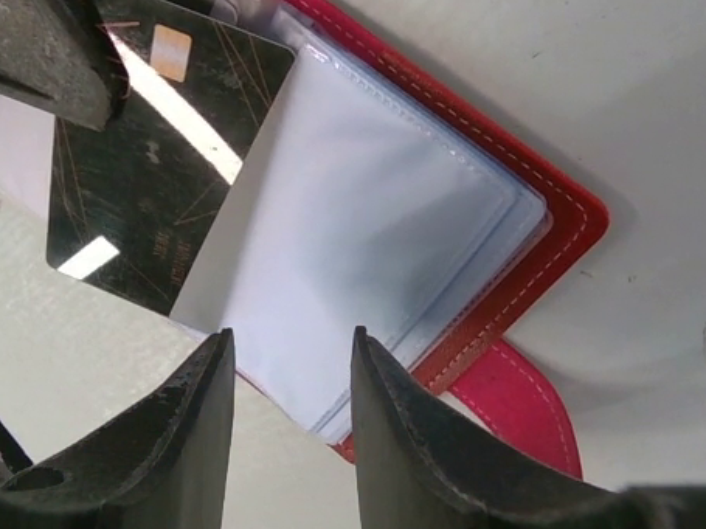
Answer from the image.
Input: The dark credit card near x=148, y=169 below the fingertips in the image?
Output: no
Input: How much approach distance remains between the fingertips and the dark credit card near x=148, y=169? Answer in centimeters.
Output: 4.1 cm
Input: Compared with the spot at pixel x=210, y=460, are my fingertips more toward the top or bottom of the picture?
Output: top
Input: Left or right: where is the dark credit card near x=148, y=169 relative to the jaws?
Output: left
